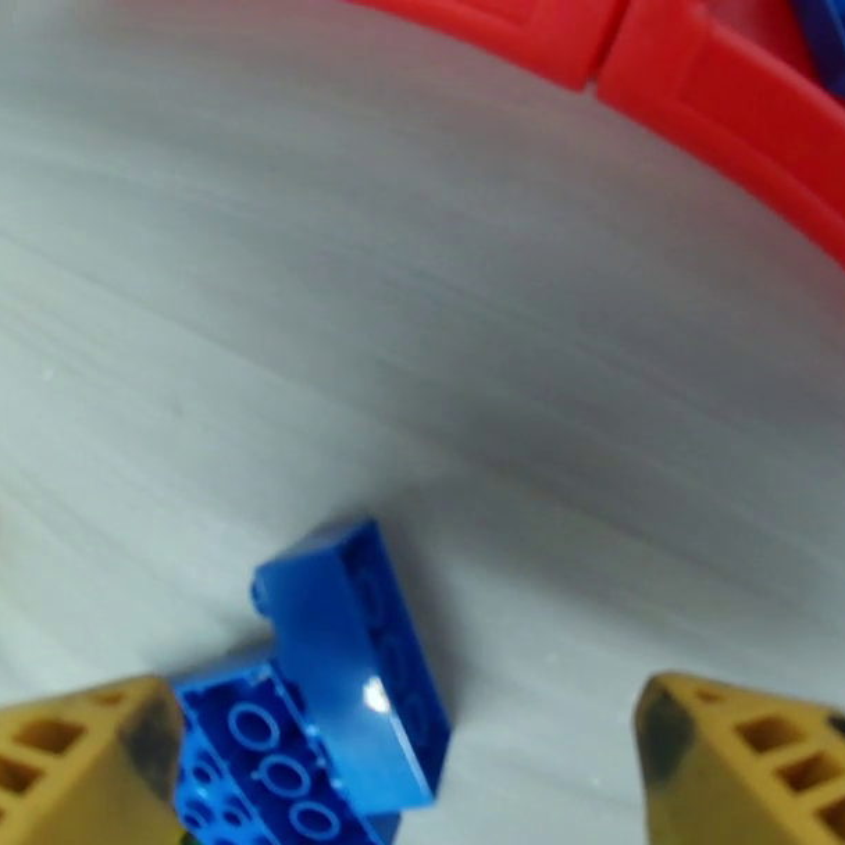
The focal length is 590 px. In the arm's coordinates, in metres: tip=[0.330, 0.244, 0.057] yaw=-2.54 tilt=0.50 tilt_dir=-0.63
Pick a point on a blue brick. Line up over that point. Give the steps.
Blue brick: at (352, 648)
Where the gripper would land: (458, 628)
Offset right in the image: about -0.018 m
Offset up in the image: about 0.006 m, after correcting for the viewing angle (in raw pixels, the point is below the landing spot)
Image right, in the arm's axes = (cos(yaw), sin(yaw)) = (cos(-2.54), sin(-2.54)) = (-0.824, -0.566)
Image up, in the arm's axes = (-sin(yaw), cos(yaw)) = (0.566, -0.824)
Move = offset right * image right + offset up * image up = -0.018 * (-0.824, -0.566) + 0.006 * (0.566, -0.824) = (0.018, 0.005) m
New position = tip + move = (0.330, 0.244) + (0.018, 0.005) = (0.348, 0.249) m
Length of the move = sqrt(0.018^2 + 0.005^2) = 0.019 m
Lined up already (within 0.02 m)? 0.019 < 0.02, so yes
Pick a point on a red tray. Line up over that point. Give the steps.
Red tray: at (755, 134)
Where the gripper would land: (458, 628)
Offset right in the image: about 0.061 m
Offset up in the image: about 0.103 m
Image right, in the arm's axes = (cos(yaw), sin(yaw)) = (cos(-2.54), sin(-2.54)) = (-0.824, -0.566)
Image up, in the arm's axes = (-sin(yaw), cos(yaw)) = (0.566, -0.824)
Move = offset right * image right + offset up * image up = 0.061 * (-0.824, -0.566) + 0.103 * (0.566, -0.824) = (0.008, -0.119) m
New position = tip + move = (0.330, 0.244) + (0.008, -0.119) = (0.338, 0.125) m
Length of the move = sqrt(0.008^2 + (-0.119)^2) = 0.119 m
Lined up already (within 0.02 m)? 0.119 >= 0.02, so no
